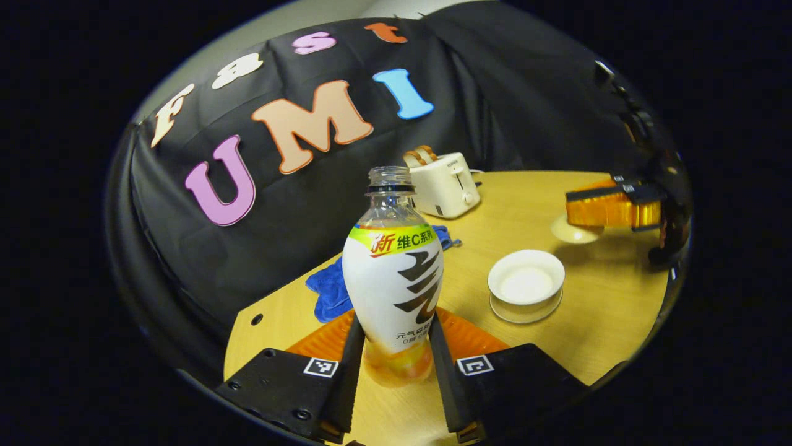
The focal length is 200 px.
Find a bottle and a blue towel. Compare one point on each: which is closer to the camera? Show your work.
Bottle: pixel (391, 261), depth ≈ 9.0 cm
Blue towel: pixel (325, 280), depth ≈ 39.6 cm
Comparison: 9.0 < 39.6
Answer: bottle
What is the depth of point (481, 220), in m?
0.433
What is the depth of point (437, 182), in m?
0.466
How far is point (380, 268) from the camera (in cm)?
9.1
